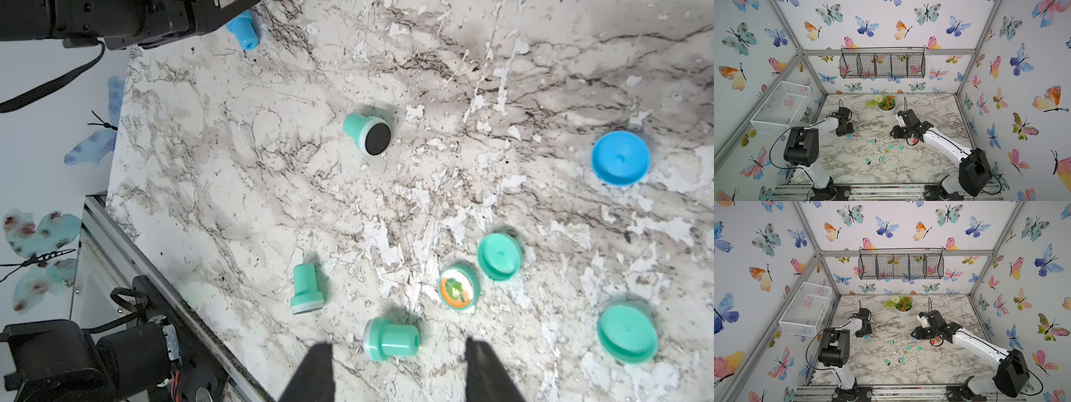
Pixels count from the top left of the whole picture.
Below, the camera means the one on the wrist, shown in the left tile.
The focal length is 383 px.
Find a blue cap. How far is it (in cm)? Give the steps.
Pixel: (619, 158)
Edges: (621, 131), (621, 186)
Size in the image = 186 - 131 = 55 px
Actual size: about 2.7 cm
Distance from the camera = focal length * actual size / size in the image = 383 * 2.7 / 55 = 18.8 cm
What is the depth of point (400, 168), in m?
0.278
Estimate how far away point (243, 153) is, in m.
0.383
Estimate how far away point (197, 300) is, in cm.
42.5
